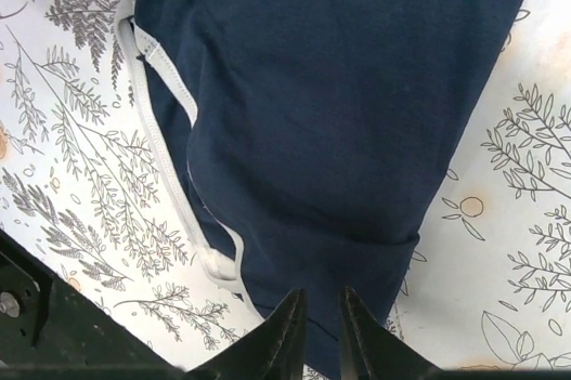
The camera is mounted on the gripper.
For this image, determine the depth of the navy cloth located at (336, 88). (in centimeters) Just the number.
15.6
Relative to my fingertips, how far to the side is the navy cloth? (in centimeters)
right by 0.5
